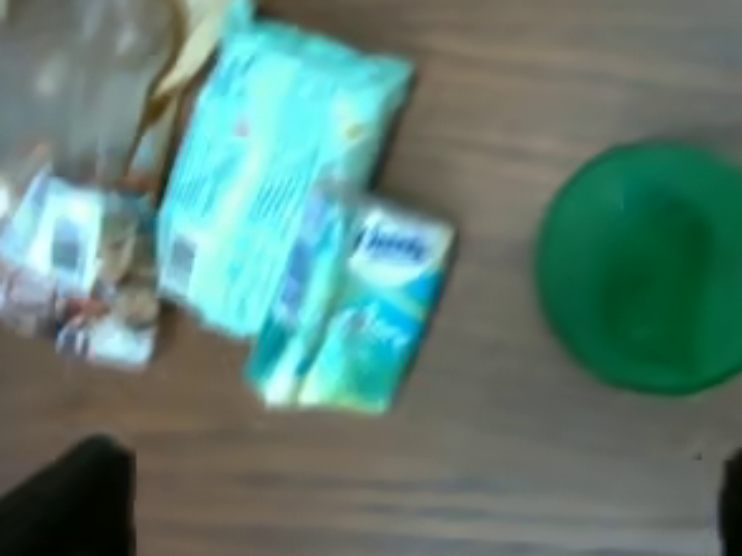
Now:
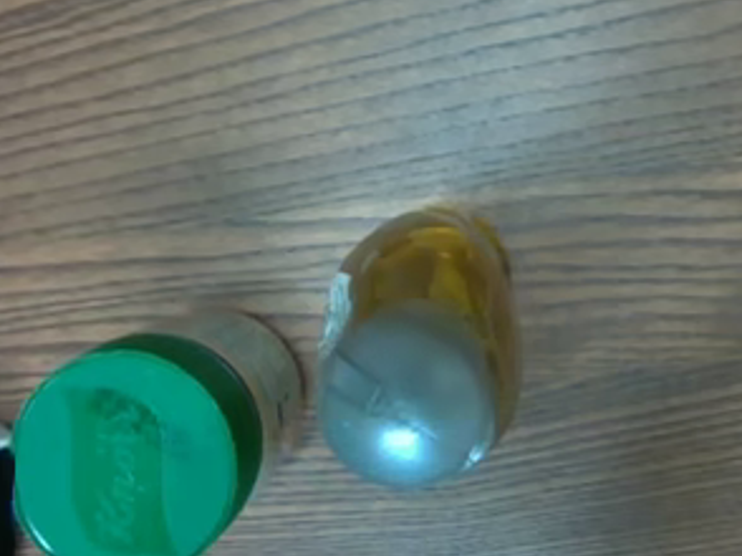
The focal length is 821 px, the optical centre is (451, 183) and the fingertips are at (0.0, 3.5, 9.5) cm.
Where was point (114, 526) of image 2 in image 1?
[636, 331]
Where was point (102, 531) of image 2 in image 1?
[622, 334]
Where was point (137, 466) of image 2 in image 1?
[675, 275]
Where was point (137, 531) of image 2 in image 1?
[659, 343]
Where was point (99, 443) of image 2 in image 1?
[638, 241]
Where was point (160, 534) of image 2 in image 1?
[682, 349]
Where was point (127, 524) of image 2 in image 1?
[649, 331]
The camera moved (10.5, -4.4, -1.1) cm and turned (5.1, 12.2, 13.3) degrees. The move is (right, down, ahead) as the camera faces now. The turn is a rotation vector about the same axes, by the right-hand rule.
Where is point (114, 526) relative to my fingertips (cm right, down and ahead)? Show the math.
Match in image 1: (636, 331)
Lens distortion: small
With the camera's turn undone = (636, 331) rotated by (-5.1, -12.2, -13.3) degrees = (498, 376)
Disparity in x = 498 − 114 = 384 px
Pixels from centre = 498 − 451 = 47 px
Depth = (focal length × move right − pixels from centre × move ahead) ÷ disparity = (821 × 10.5 − 47 × (-1.1)) ÷ 384 = (8620.5 − (-51.7)) ÷ 384 = 8672.2 ÷ 384 = 22.6 cm
Right of the camera ≈ -9.4 cm
Down from the camera ≈ 9.6 cm
From the fingertips = (right, down, depth) − fingertips = (-9.4, 9.6, 22.6) − (0.0, 3.5, 9.5) = (-9.4, 6.1, 13.1) cm
Would closing now pinch that exact spot? no
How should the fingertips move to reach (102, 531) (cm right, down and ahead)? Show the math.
Match in image 1: (622, 334)
Lens distortion: small
With the camera's turn undone = (622, 334) rotated by (-5.1, -12.2, -13.3) degrees = (486, 382)
Disparity in x = 486 − 102 = 384 px
Pixels from centre = 486 − 451 = 35 px
Depth = (focal length × move right − pixels from centre × move ahead) ÷ disparity = (821 × 10.5 − 35 × (-1.1)) ÷ 384 = (8620.5 − (-38.5)) ÷ 384 = 8659 ÷ 384 = 22.5 cm
Right of the camera ≈ -9.7 cm
Down from the camera ≈ 9.7 cm
From the fingertips = (right, down, depth) − fingertips = (-9.7, 9.7, 22.5) − (0.0, 3.5, 9.5) = (-9.7, 6.2, 13.0) cm
Would closing now pinch that exact spot? no
